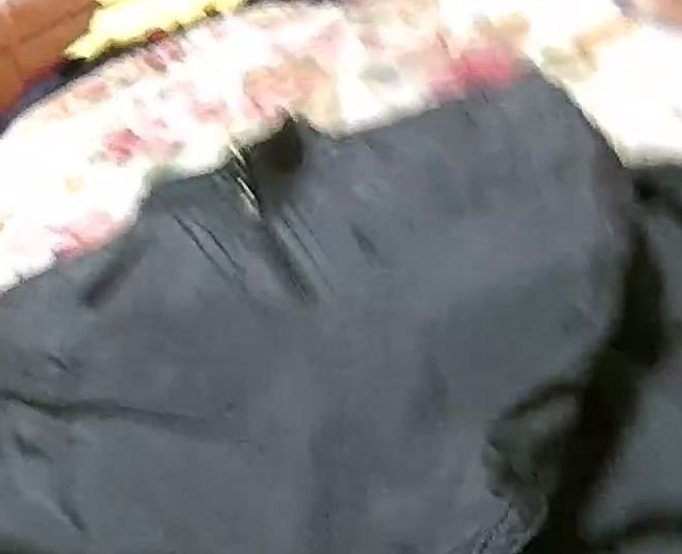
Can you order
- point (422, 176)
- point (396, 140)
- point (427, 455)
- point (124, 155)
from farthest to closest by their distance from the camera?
1. point (124, 155)
2. point (396, 140)
3. point (422, 176)
4. point (427, 455)

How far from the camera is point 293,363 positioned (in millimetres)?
294

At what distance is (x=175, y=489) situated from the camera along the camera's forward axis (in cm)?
24.8

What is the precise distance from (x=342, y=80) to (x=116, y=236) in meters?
0.394

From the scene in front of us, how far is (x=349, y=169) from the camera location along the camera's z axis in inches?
19.38

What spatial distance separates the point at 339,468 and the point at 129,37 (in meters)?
1.428

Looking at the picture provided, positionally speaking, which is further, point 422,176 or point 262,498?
point 422,176

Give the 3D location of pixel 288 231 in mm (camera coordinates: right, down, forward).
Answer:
(-37, -32, 446)

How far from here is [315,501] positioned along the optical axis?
221 mm

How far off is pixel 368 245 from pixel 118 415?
6.96 inches

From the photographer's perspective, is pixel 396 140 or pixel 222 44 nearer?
pixel 396 140

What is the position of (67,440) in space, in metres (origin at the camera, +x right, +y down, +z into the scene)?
(-0.140, 0.072, 0.296)

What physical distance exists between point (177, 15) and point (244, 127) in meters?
0.871

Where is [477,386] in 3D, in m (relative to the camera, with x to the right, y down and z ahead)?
(0.048, 0.039, 0.224)

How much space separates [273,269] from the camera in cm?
40.4

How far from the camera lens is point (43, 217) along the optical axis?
0.706 metres

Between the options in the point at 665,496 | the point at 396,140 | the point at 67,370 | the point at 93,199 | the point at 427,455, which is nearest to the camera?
the point at 665,496

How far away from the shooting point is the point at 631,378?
8.41 inches

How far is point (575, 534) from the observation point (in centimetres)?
17.6

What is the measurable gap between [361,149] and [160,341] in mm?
249

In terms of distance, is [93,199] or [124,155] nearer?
[93,199]

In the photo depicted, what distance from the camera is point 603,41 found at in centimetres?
65.2

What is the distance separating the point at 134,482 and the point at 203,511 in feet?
0.146
